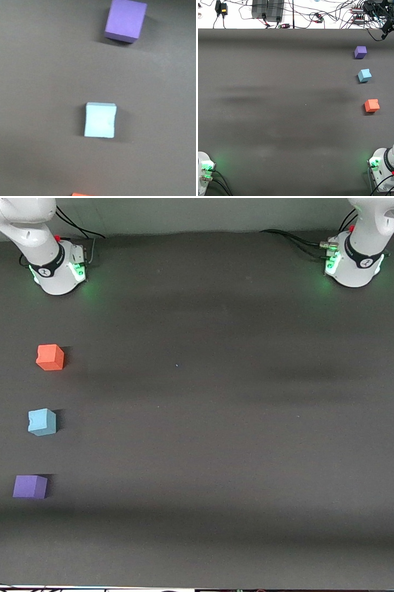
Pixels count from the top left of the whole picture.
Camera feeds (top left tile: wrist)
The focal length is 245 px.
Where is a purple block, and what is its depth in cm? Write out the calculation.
Location: (126, 19)
Edges: (108, 16), (141, 24)
Apparent span = √((141 − 108)² + (24 − 16)²) = 34 px
Real span ≈ 6.2 cm
Depth = focal length × real span / apparent span = 245 × 6.2 / 34 = 44.7 cm
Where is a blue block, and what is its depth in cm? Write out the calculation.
Location: (99, 119)
Edges: (99, 137), (101, 103)
Apparent span = √((101 − 99)² + (137 − 103)²) = 34 px
Real span ≈ 7.1 cm
Depth = focal length × real span / apparent span = 245 × 7.1 / 34 = 51.2 cm
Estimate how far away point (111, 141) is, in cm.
54.6
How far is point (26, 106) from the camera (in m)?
0.547
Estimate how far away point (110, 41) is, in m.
0.502
